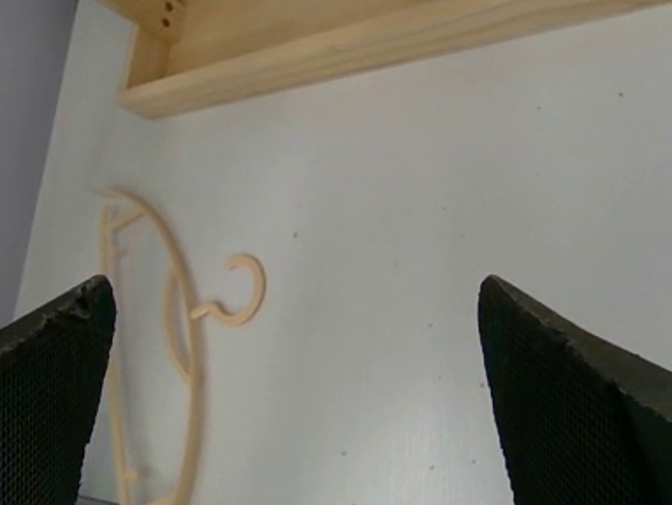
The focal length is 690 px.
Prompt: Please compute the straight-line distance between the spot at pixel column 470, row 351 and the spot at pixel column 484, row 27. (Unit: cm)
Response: 23.8 centimetres

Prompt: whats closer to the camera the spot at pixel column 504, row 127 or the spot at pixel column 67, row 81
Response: the spot at pixel column 504, row 127

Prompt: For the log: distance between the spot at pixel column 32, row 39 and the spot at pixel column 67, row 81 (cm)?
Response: 12.4 centimetres

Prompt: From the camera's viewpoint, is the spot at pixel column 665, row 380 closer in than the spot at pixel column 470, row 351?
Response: yep

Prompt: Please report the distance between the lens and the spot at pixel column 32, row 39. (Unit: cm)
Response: 99.3 centimetres

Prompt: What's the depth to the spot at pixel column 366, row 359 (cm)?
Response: 53.3 centimetres

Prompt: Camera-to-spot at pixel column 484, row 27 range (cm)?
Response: 50.9 centimetres

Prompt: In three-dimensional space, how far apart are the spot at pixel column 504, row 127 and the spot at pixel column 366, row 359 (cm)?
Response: 20.2 centimetres

